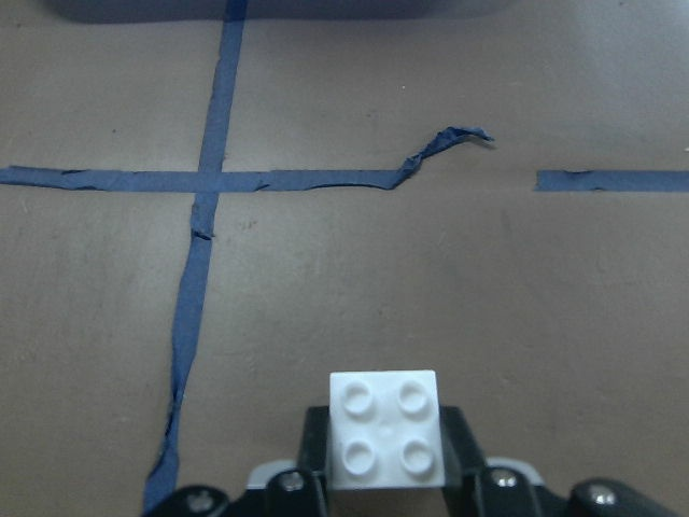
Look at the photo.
Query: depth of the spot at (152,82)
Result: About 23.4cm.
Query: What's the straight distance from the spot at (421,36) over to the spot at (152,82)?
Result: About 13.0cm.
Query: nearer the camera? the spot at (546,287) or the spot at (421,36)
Result: The spot at (546,287).
